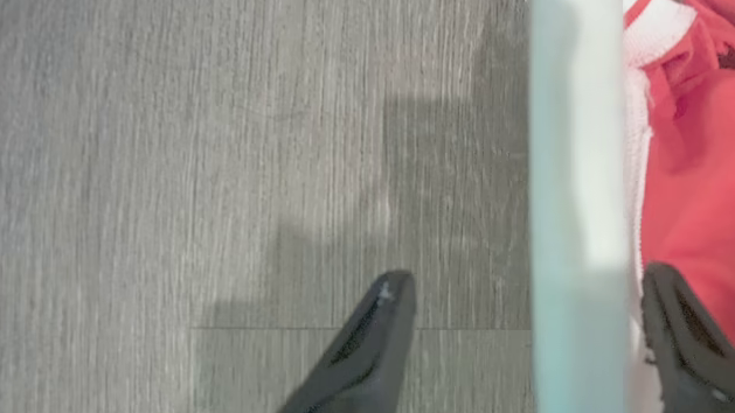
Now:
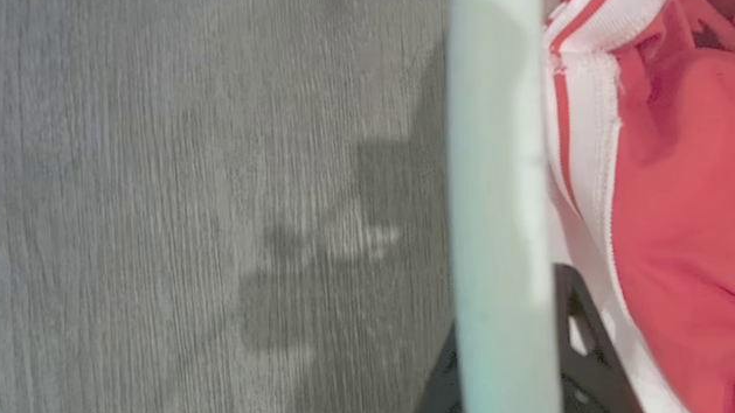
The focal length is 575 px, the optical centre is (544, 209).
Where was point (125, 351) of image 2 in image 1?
out of view
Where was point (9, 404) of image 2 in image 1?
out of view
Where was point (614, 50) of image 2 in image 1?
moved
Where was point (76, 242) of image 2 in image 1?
out of view
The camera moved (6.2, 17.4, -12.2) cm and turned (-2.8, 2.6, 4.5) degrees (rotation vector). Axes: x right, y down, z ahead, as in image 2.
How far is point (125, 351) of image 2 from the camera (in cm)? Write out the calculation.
Match in image 1: out of view, so can't triangulate
Depth ≈ 32.2 cm
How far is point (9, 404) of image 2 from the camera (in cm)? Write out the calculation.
Match in image 1: out of view, so can't triangulate
Depth ≈ 31.1 cm
